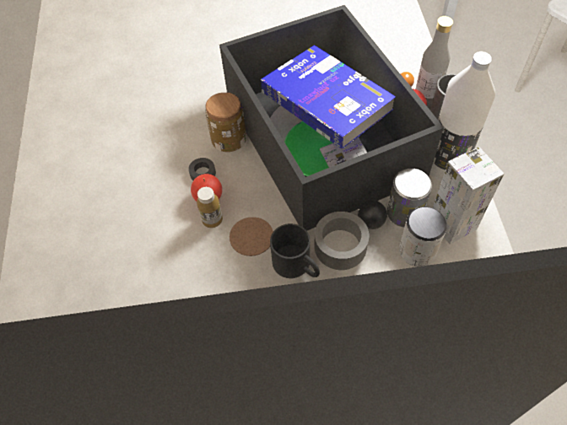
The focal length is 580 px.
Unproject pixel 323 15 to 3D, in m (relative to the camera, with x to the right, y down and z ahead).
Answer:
(0.088, -0.433, 1.269)

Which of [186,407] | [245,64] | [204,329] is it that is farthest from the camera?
[245,64]

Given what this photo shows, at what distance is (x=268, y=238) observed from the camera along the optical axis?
1.160 metres

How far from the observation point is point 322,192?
107.9 centimetres

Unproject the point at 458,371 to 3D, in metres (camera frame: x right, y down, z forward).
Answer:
(0.257, 0.234, 0.835)

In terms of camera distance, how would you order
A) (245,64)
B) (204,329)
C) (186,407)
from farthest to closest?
1. (245,64)
2. (186,407)
3. (204,329)

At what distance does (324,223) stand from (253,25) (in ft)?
2.144

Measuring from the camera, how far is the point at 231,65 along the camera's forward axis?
3.905ft

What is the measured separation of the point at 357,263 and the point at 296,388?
14.88 inches

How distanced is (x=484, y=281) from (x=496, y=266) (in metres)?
0.019

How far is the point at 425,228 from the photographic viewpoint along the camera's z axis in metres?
1.039

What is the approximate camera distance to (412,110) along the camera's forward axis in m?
1.154

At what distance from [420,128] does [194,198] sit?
478mm

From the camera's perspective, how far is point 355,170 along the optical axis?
1.069 metres

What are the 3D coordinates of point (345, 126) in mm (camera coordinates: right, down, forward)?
(121, -169, 1125)

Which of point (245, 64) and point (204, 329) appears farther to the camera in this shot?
point (245, 64)

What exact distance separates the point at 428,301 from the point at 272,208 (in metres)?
0.646

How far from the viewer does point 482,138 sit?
2.442 metres

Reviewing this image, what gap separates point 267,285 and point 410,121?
1.460 feet

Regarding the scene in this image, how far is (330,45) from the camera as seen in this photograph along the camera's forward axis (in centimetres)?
135.2

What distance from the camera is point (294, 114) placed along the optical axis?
3.913 feet
